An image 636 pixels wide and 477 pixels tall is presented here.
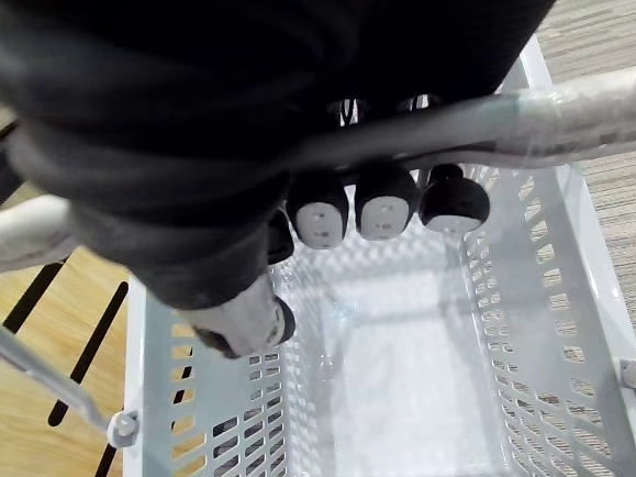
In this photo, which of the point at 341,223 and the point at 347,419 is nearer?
the point at 341,223

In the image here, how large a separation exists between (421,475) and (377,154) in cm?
31.6

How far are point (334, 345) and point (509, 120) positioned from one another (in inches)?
11.87

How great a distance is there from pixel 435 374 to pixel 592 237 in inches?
8.44

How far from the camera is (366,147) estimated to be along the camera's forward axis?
0.074 metres

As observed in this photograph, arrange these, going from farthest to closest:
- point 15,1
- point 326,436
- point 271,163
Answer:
point 326,436
point 271,163
point 15,1

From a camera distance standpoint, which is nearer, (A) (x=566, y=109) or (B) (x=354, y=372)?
(A) (x=566, y=109)

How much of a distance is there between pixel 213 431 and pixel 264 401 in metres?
0.077

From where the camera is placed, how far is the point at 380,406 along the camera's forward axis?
310 millimetres

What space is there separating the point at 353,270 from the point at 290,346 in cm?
10.5

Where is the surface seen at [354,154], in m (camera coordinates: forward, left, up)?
(0.075, -0.008, 0.019)

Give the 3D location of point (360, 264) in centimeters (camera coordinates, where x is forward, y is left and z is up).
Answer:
(36.2, -4.7, -2.9)

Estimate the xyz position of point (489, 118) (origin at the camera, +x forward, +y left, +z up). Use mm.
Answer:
(65, -33, 23)

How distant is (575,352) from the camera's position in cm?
14.9

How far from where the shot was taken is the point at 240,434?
23.7 cm

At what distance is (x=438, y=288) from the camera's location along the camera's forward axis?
12.82 inches

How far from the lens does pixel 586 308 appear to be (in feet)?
0.435

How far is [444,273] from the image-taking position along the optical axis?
1.077 ft

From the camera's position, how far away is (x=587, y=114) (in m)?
0.063

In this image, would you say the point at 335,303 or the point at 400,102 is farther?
the point at 335,303

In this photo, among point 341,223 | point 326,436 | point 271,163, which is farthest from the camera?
point 326,436

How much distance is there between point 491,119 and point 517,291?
0.170 m

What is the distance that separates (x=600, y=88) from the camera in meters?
0.062
